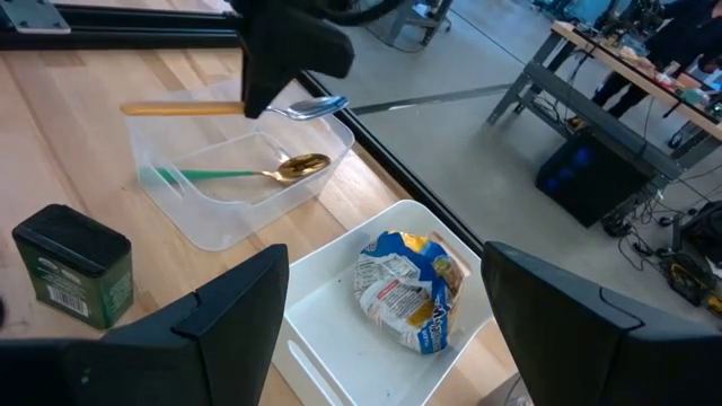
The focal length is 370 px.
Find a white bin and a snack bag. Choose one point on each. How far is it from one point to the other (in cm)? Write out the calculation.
White bin: at (219, 209), depth ≈ 29.2 cm
Snack bag: at (407, 280), depth ≈ 30.8 cm
Offset across the image ≈ 16.4 cm
Depth offset = 30.8 - 29.2 = 1.6 cm
Straight-line distance = √(offset across the image² + depth offset²) = √(16.4² + 1.6²) = 16.5 cm
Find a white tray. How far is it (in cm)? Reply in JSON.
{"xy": [344, 365], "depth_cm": 32.0}
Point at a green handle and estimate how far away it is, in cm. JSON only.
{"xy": [231, 174], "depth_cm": 41.7}
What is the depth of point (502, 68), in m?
4.058
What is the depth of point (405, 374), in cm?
33.5
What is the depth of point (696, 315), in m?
2.259
